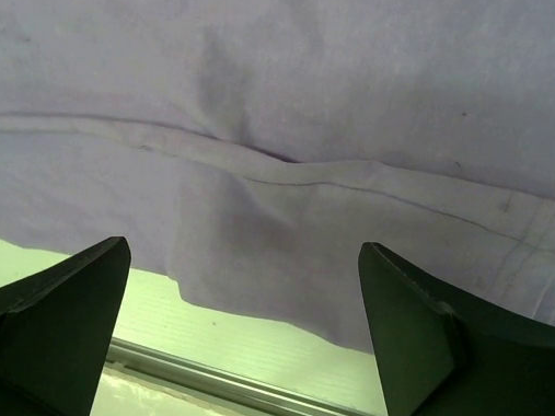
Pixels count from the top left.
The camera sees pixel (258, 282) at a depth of 259 millimeters.
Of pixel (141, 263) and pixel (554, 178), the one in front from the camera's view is pixel (554, 178).
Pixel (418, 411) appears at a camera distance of 97 millimeters.
